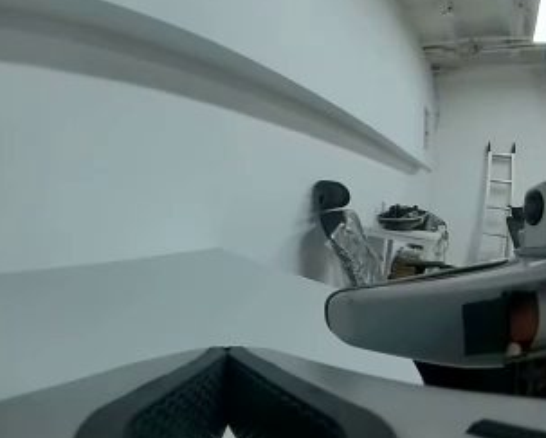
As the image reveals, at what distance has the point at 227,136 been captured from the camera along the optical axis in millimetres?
1050

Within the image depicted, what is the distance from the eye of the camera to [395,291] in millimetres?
104

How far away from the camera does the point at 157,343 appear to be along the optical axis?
0.407 meters

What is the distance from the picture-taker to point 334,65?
1.357 meters

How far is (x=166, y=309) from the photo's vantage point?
531 mm

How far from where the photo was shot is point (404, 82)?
7.909ft

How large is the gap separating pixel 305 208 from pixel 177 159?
852mm

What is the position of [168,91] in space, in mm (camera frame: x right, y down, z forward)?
(-343, -439, 821)

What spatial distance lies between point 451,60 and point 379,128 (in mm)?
2712

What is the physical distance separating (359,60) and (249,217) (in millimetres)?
1274

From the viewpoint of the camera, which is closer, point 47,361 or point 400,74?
point 47,361

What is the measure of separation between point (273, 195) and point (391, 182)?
1.885 meters

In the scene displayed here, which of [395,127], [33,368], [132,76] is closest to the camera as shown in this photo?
[33,368]

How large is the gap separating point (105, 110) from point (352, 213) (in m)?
1.507

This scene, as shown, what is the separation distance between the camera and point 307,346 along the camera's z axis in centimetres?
46.6

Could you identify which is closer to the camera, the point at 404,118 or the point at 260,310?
the point at 260,310

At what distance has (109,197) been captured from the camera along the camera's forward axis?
0.720 m

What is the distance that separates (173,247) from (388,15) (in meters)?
2.640

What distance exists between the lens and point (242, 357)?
0.313 feet

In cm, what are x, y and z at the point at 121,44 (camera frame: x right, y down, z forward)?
(-44.7, -54.7, 66.4)

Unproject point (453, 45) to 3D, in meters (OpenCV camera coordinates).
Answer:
(2.372, -2.150, 2.896)

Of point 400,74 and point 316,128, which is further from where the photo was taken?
point 400,74

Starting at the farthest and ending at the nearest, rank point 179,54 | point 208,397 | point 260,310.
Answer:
point 179,54, point 260,310, point 208,397
